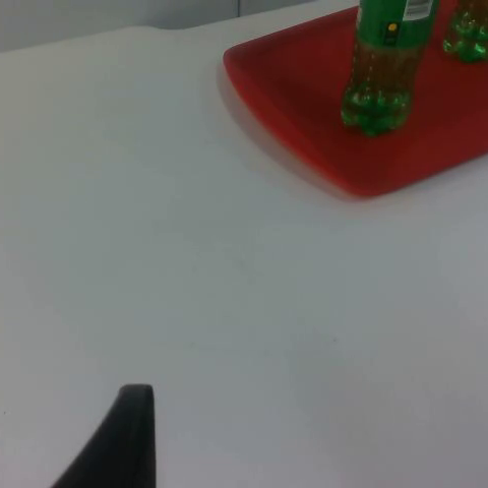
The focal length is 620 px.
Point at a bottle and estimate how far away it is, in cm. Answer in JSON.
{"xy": [393, 27], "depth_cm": 49.5}
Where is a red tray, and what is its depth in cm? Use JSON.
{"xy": [290, 73], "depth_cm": 65.4}
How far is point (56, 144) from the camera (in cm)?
60.9
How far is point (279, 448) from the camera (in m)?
0.401
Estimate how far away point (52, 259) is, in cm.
51.3
